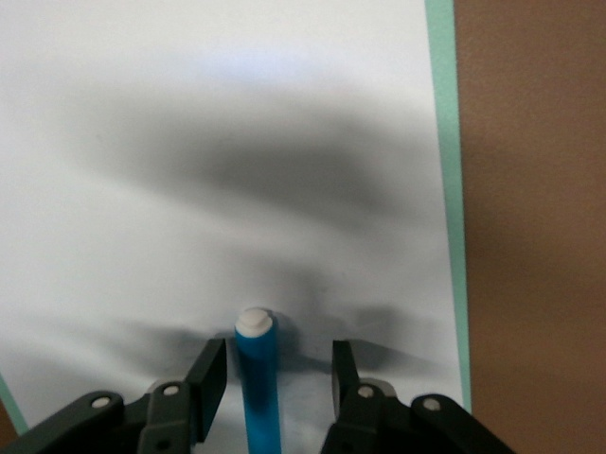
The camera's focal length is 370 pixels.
The blue marker at (258, 379) — depth in centimeters?
15.0
Tell me the distance from the viewpoint to the point at (14, 175). I need it in centimeters.
14.2
What distance separates the point at (446, 69) from the camera in centimeters?
12.7
Quick one: depth of the point at (328, 65) in centimeters?
12.8
